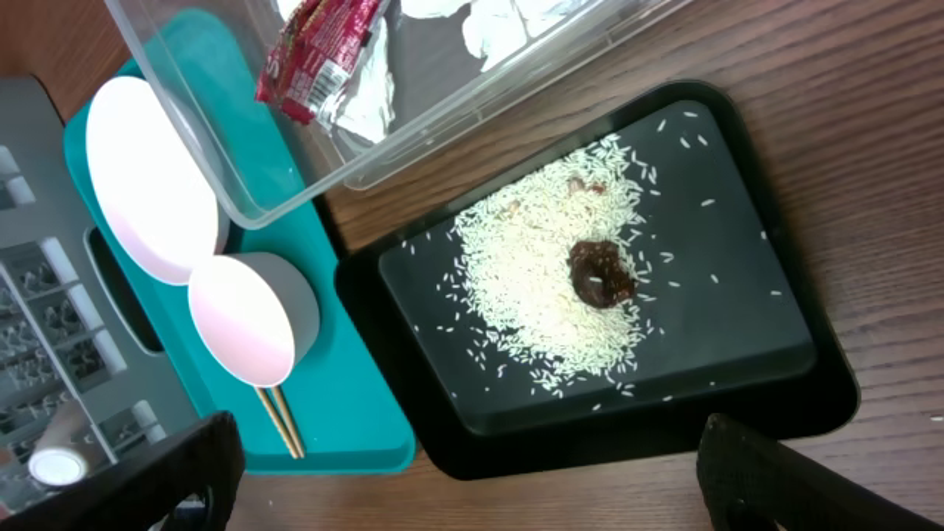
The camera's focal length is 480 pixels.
Input: Can you estimate how far the teal tray at (351,422) is from the small white dish at (168,221)? Use centimetres. A rough figure will do.
Output: 26 centimetres
Input: Judging by the image, how wide do you think the small white cup at (260,334) is? Use centimetres. A rough figure will do.
Output: 11 centimetres
